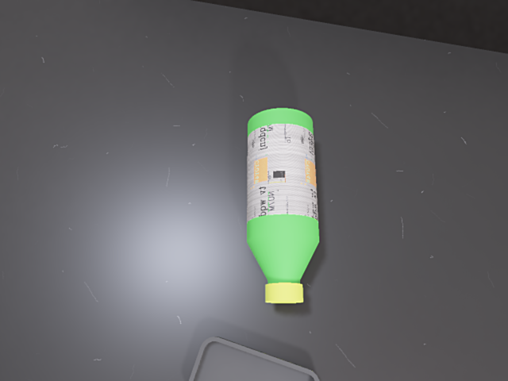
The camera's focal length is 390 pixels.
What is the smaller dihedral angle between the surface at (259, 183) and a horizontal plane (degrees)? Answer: 39
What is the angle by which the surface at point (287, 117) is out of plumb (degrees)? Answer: 80
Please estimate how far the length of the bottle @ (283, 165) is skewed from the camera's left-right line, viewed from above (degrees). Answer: 90
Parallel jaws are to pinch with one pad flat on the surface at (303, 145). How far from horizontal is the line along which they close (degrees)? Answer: 52
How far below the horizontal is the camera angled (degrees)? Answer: 70
